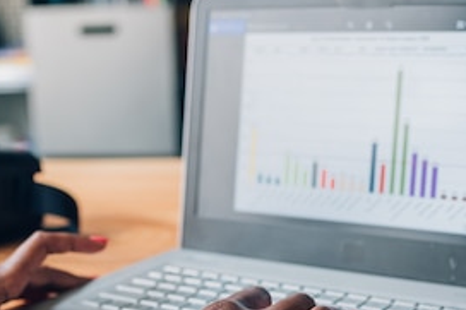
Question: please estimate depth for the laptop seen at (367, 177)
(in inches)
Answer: Roughly 40 in.

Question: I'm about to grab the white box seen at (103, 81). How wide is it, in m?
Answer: The white box seen at (103, 81): about 0.33 m.

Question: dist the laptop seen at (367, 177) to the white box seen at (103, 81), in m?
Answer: ~1.75 m

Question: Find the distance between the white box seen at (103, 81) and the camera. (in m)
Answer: The depth is 2.70 m.

